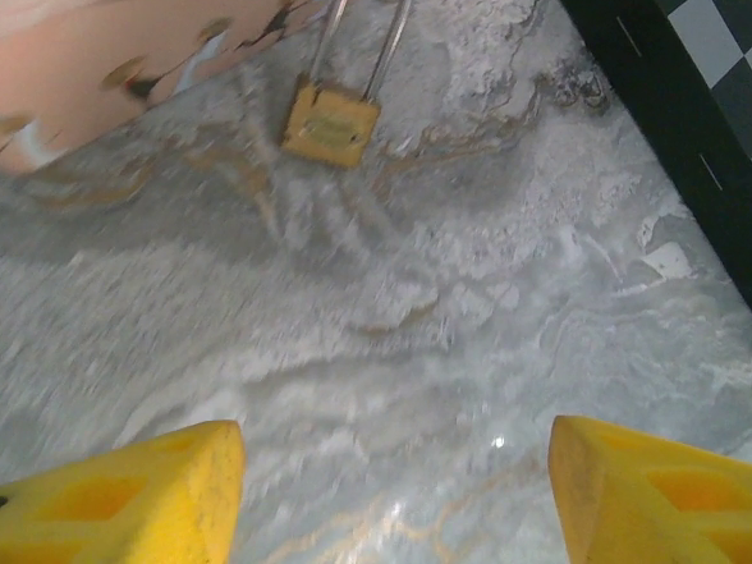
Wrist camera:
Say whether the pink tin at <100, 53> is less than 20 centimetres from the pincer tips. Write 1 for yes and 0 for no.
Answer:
1
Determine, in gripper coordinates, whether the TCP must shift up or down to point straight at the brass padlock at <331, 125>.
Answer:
up
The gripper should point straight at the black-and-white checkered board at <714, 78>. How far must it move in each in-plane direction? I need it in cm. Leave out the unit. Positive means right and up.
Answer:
+15.1, +4.7
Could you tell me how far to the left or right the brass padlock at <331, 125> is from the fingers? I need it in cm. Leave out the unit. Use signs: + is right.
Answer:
-2.1
